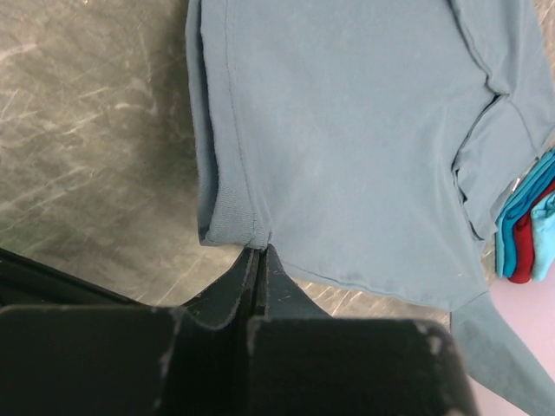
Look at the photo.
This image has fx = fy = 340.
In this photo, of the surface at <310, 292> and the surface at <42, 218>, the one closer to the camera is the surface at <42, 218>.
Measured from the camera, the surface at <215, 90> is 19.5 cm away.
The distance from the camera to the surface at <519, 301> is 78.1 cm.
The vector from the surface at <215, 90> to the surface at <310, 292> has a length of 26.0 cm.
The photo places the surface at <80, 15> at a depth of 17.3 cm.
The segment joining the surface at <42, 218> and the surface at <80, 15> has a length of 11.6 cm.
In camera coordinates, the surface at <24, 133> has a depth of 17.9 cm.
